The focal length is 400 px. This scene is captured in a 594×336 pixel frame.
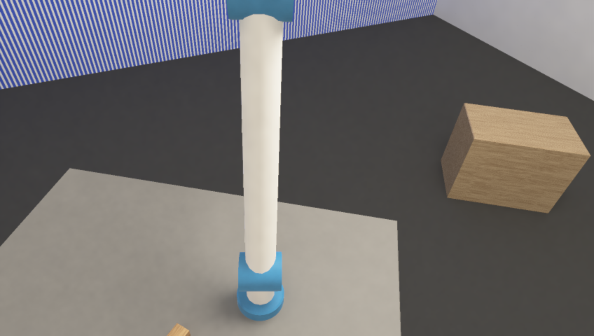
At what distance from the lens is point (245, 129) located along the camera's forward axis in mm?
661

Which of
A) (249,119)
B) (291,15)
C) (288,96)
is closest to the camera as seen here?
(291,15)

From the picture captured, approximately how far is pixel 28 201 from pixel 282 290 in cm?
175.9

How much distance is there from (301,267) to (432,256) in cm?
114.4

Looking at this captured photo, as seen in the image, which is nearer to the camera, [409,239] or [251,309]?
[251,309]

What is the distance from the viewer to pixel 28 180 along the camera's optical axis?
7.078 ft

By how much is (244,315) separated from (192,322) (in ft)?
0.389

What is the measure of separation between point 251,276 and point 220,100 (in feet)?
7.190

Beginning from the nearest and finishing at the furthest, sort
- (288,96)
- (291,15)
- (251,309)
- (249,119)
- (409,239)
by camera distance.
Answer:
(291,15) → (249,119) → (251,309) → (409,239) → (288,96)

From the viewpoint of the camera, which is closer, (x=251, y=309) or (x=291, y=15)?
(x=291, y=15)

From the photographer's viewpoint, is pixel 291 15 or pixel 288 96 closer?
pixel 291 15

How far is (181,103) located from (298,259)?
2.047 meters

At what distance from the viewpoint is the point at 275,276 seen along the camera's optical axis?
827 mm

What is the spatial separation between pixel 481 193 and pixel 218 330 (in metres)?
1.779

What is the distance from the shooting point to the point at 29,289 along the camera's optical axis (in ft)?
3.056

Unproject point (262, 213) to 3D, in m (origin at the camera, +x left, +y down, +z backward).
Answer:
(0.065, 0.085, -0.740)

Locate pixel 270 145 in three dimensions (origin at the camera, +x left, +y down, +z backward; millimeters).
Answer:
(45, -37, -671)

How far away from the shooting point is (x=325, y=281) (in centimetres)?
99.5

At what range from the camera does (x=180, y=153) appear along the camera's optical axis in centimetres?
239.3

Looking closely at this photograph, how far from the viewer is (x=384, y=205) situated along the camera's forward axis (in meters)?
2.176

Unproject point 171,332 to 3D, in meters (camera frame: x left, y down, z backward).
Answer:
(0.271, 0.354, -0.852)

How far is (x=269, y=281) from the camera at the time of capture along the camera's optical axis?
2.712 feet

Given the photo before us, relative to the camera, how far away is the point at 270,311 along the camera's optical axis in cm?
89.1
